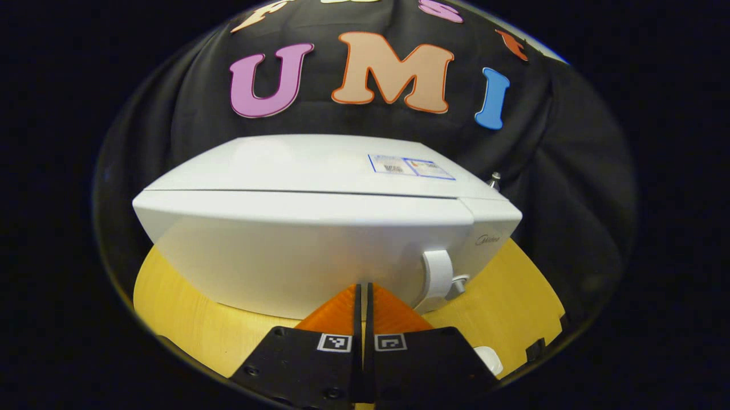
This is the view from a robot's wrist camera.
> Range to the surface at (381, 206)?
Approximately 10.8 cm.
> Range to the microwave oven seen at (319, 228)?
Approximately 9.8 cm.
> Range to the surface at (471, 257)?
Approximately 14.2 cm.
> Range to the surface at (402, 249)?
Approximately 11.6 cm.
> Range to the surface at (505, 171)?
Approximately 60.2 cm.
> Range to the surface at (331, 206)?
Approximately 10.3 cm.
